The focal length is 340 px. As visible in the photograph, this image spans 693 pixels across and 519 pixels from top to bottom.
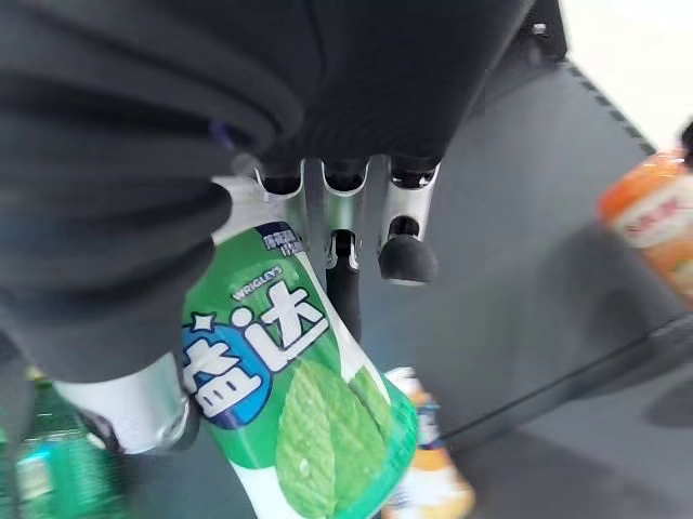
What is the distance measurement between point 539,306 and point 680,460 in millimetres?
157

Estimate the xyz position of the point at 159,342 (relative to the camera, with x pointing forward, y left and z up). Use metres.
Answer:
(0.066, 0.033, -0.013)

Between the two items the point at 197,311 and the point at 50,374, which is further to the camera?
the point at 197,311

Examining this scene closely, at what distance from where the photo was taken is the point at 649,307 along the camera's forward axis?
298 millimetres

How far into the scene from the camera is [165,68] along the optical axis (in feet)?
0.13

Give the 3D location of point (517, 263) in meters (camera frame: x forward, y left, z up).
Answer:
(0.322, -0.177, 0.012)

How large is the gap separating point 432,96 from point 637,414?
0.30 m

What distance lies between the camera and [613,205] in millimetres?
251

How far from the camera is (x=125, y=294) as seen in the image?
55 mm

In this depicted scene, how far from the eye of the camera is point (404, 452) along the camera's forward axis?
0.317ft

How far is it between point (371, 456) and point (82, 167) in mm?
91

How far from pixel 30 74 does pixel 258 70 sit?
25 millimetres

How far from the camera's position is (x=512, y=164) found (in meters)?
0.34

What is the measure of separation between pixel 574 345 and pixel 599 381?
0.03m

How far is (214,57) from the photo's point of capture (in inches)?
1.63

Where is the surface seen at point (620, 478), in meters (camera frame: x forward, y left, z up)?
(0.180, -0.157, -0.109)

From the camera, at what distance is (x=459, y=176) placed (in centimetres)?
35.1

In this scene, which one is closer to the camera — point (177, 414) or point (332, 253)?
point (177, 414)

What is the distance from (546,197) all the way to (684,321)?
0.519 ft

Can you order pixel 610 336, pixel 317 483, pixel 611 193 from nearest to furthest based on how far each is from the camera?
pixel 317 483 → pixel 611 193 → pixel 610 336

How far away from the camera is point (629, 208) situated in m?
0.24

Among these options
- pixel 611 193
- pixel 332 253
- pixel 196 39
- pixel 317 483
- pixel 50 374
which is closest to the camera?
pixel 196 39

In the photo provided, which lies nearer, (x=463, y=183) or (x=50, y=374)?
(x=50, y=374)
